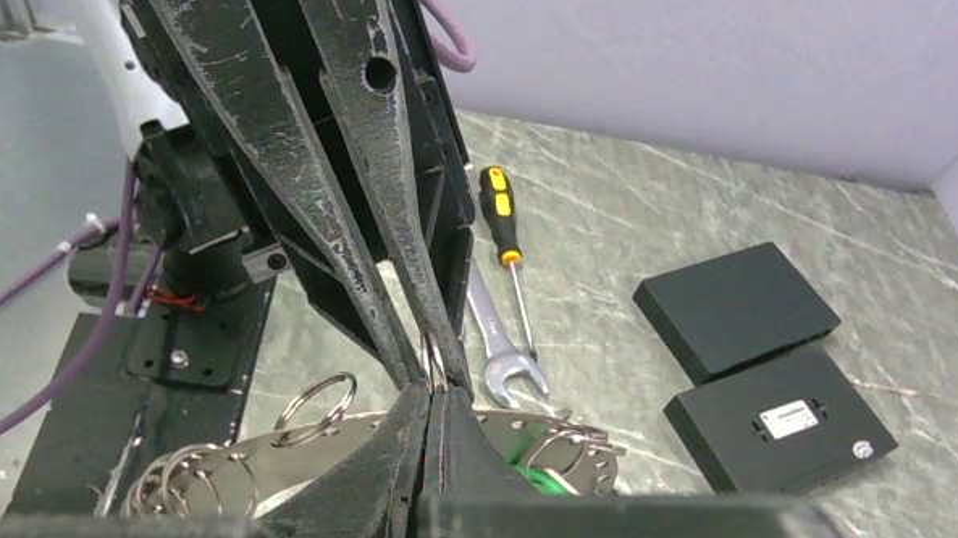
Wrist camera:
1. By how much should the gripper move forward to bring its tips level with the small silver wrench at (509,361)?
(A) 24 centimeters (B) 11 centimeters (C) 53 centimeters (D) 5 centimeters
A
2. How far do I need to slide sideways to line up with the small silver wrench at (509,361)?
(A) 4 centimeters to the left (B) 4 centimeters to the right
B
